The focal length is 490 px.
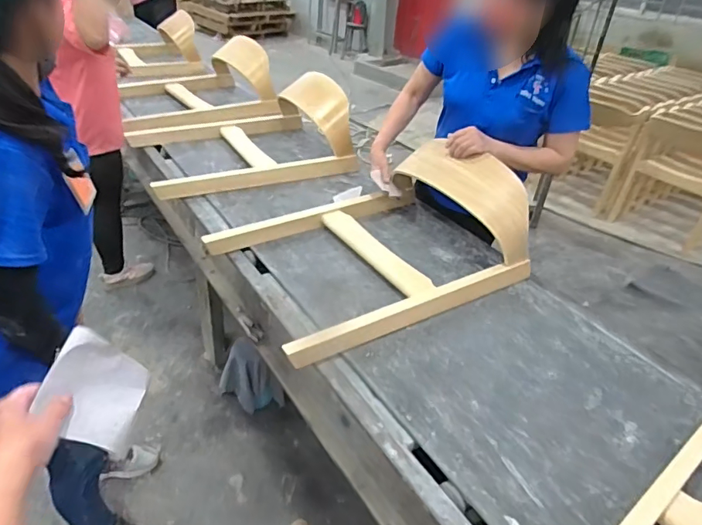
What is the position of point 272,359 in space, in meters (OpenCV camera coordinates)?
(-0.210, 0.259, 1.314)

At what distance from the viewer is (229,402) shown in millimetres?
1776

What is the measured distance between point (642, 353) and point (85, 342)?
114.4 centimetres

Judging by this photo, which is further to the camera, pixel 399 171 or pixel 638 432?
pixel 399 171

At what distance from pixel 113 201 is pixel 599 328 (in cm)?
181.3

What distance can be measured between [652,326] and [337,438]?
1.91 m

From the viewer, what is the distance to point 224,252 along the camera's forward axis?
1337 millimetres

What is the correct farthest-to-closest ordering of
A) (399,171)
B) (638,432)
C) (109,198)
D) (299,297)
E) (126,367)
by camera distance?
(109,198) → (399,171) → (299,297) → (638,432) → (126,367)

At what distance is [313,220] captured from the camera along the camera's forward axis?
1.47 meters

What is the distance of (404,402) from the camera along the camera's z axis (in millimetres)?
963

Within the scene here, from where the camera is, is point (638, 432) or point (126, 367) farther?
point (638, 432)

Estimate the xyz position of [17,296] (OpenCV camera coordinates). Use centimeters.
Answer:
(-50.0, 5.0, 73.7)

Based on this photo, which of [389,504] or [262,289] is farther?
[262,289]

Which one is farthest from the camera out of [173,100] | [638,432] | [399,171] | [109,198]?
[173,100]

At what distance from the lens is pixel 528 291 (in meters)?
1.30

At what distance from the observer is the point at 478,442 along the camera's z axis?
90.3 cm

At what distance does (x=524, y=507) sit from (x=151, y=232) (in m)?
2.30

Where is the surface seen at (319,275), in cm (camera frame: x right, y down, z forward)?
(-8.2, 3.4, 129.3)

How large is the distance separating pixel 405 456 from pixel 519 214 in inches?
26.88

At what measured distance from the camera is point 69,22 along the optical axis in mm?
1342

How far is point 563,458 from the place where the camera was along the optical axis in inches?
34.42

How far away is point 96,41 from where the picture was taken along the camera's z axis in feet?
4.62

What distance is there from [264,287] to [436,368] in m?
0.46
